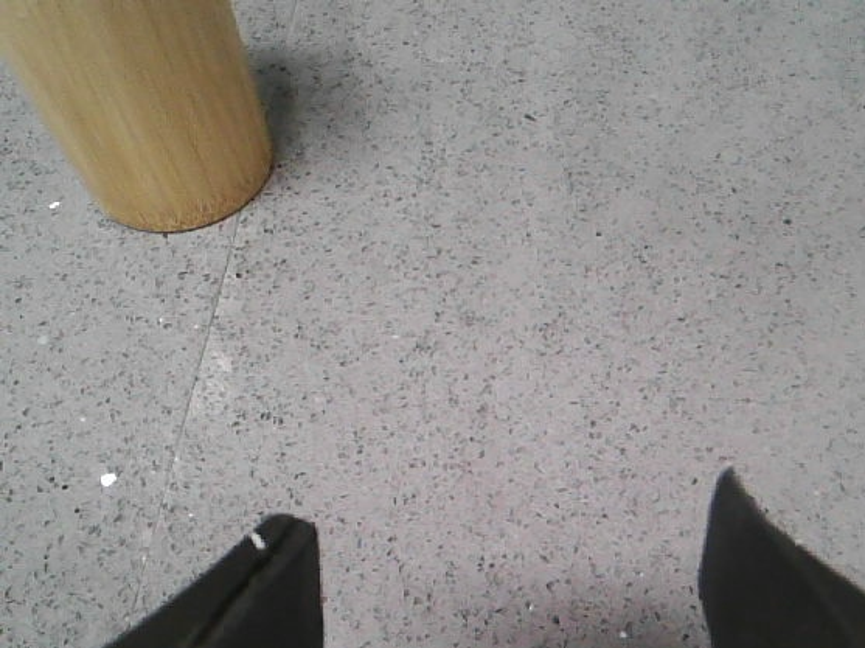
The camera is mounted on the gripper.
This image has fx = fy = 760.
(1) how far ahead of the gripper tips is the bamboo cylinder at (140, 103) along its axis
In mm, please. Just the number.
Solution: 180
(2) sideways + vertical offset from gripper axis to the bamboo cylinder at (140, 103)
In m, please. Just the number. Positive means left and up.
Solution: [0.125, 0.059]
